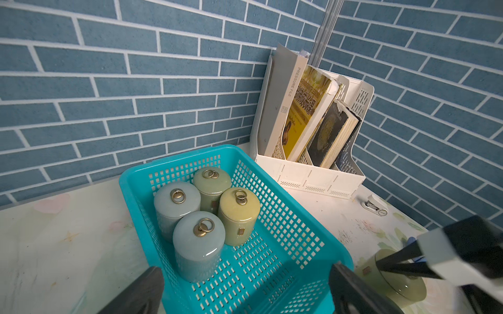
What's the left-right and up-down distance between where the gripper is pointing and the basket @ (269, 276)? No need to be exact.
Right: 5 cm, down: 24 cm.

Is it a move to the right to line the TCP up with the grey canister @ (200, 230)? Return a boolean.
False

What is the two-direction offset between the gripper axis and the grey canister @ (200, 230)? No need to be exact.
Left: 7 cm, down: 11 cm.

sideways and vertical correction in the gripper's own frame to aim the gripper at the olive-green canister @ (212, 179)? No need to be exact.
Left: 7 cm, down: 9 cm.

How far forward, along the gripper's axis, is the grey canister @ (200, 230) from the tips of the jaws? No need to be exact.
14 cm.

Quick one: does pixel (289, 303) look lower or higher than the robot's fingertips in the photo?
Lower.

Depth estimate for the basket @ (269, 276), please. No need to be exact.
34 cm.

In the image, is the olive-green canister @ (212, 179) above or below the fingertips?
Above.

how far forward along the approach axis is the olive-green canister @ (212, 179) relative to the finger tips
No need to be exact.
25 cm.

